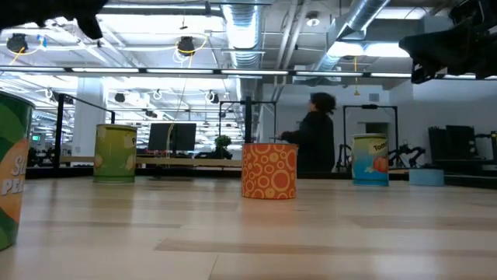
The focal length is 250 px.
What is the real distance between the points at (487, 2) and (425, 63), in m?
0.104
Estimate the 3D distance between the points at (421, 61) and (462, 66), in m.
0.058
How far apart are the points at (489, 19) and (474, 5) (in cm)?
2.9
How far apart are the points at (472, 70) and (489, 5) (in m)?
0.086
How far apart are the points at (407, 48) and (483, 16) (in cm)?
10.3
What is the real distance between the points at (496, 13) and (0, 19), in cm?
70.2
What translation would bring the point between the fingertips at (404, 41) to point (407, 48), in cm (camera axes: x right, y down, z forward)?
0.8, 0.8, 0.5
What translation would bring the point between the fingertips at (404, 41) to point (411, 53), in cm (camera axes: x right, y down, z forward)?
1.5, 1.5, 0.6
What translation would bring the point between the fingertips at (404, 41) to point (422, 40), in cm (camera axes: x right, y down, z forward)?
1.7, 0.3, -1.4
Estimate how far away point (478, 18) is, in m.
0.360
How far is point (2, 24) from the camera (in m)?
0.379
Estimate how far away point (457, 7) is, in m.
0.387
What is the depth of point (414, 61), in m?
0.458
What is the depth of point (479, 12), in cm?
35.7
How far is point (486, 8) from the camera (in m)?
0.350
